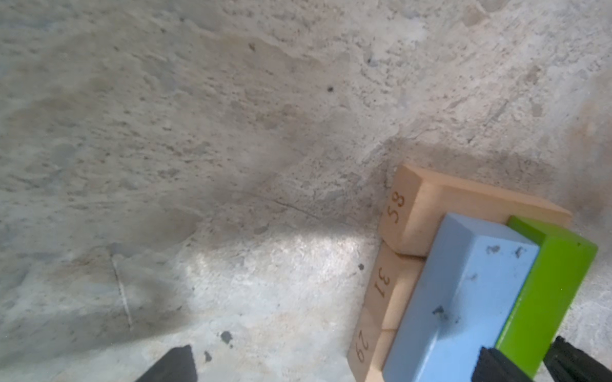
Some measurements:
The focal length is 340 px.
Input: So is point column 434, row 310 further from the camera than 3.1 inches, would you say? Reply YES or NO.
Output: YES
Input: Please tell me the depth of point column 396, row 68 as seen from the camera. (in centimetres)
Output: roughly 10.1 centimetres
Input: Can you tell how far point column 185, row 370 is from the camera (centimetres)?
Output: roughly 8.9 centimetres
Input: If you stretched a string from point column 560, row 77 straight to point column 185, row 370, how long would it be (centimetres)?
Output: roughly 15.1 centimetres
